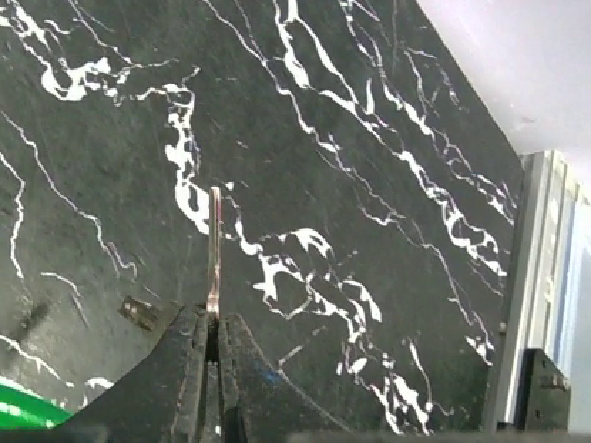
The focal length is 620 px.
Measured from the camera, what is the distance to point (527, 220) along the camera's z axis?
543 millimetres

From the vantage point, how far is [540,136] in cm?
56.7

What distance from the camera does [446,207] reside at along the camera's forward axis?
1.390ft

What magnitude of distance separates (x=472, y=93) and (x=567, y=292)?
0.20 m

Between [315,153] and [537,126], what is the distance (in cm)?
30.9

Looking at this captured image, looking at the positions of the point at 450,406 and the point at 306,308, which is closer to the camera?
the point at 306,308

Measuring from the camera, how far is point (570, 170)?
59.4 centimetres

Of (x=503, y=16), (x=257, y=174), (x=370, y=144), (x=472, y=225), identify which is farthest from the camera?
(x=503, y=16)

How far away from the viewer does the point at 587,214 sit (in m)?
0.63

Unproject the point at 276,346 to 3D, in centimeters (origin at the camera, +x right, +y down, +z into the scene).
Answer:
(-0.9, 5.7, 28.0)

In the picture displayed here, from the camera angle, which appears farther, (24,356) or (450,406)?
(450,406)

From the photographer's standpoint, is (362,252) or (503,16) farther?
(503,16)

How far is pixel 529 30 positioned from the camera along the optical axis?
0.49 m

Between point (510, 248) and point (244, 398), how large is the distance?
0.43 metres

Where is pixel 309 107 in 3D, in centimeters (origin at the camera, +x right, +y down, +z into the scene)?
(0.6, -5.9, 32.8)

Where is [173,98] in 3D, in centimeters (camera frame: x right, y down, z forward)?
(-5.2, -5.1, 25.7)

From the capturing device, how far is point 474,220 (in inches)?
17.81

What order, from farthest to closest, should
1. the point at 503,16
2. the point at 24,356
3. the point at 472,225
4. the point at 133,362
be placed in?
the point at 503,16 → the point at 472,225 → the point at 133,362 → the point at 24,356

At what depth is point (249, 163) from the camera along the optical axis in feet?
0.94

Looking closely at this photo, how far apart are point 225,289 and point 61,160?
89 millimetres

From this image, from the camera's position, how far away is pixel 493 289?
45.8cm

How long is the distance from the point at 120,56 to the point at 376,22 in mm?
203

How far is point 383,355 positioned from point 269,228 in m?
0.11
